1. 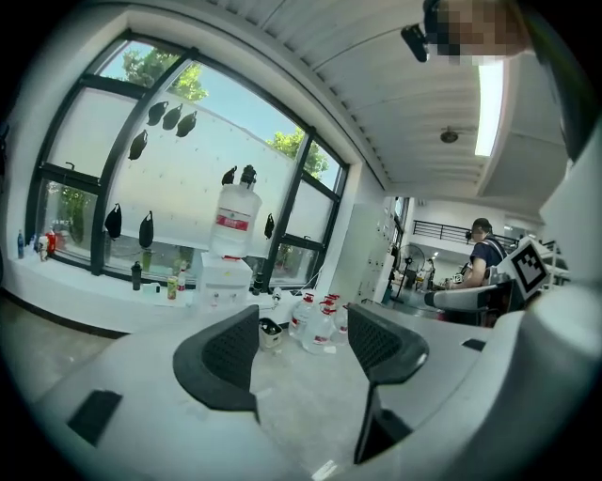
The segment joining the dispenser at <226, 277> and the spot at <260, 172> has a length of 1.13 metres.
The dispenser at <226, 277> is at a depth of 0.74 metres.
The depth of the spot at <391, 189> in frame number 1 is 2.82 metres.
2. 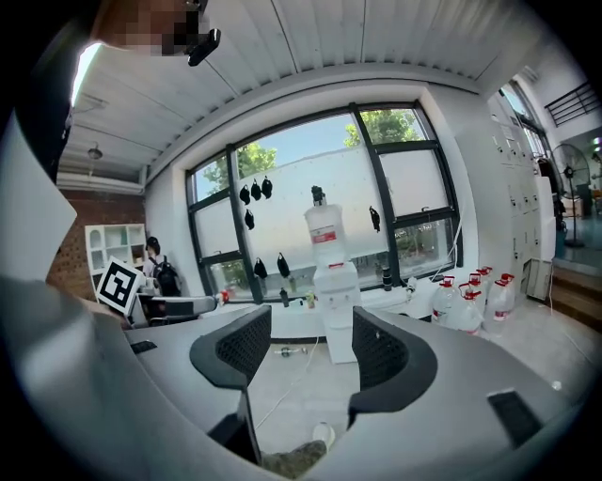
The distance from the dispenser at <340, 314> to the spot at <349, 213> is 1.00 metres.
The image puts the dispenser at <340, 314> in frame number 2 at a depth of 0.97 metres.
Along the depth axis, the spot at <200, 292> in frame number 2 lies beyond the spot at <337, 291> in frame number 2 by 0.82 metres.
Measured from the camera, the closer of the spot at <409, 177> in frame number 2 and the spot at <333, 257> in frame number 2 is the spot at <333, 257> in frame number 2.
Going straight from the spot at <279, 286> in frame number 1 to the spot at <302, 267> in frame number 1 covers 0.47 metres.
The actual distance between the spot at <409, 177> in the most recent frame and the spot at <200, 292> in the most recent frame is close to 3.13 metres.
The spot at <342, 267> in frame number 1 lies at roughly 1.96 metres from the camera.
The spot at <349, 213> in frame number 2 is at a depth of 1.49 metres.
